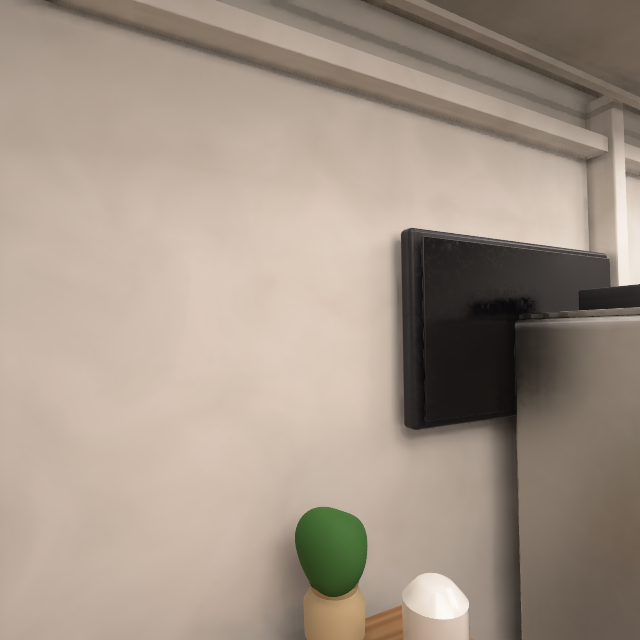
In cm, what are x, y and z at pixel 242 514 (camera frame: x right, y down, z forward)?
(-24.3, 60.9, 138.2)

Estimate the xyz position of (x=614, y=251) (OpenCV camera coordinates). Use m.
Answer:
(1.459, -0.339, 2.187)

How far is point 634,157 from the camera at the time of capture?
2331mm

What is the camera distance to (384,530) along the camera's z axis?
1.632m

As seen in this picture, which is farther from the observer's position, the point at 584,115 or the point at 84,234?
the point at 584,115

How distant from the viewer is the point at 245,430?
1397 millimetres

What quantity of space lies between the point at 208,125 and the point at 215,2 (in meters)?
0.334

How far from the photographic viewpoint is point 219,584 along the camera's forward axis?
1.341m

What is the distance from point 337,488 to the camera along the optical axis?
1545mm

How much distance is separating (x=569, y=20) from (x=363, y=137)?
1010 millimetres

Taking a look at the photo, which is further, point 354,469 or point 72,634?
point 354,469

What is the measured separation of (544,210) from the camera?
213.6 centimetres

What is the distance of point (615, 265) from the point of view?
7.161 feet

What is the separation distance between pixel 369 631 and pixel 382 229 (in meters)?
1.343

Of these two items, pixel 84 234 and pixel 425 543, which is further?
pixel 425 543

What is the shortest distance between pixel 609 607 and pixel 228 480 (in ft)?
4.281

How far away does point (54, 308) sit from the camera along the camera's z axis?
1164mm

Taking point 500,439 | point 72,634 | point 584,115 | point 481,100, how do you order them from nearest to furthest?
point 72,634 → point 481,100 → point 500,439 → point 584,115

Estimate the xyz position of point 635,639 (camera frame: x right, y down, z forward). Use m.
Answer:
(0.979, 0.992, 1.370)

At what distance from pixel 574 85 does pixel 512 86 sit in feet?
1.529

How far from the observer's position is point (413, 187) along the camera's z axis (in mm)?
1755

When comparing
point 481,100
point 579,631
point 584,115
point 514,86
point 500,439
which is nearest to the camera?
point 579,631

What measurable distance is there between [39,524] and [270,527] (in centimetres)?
64.8
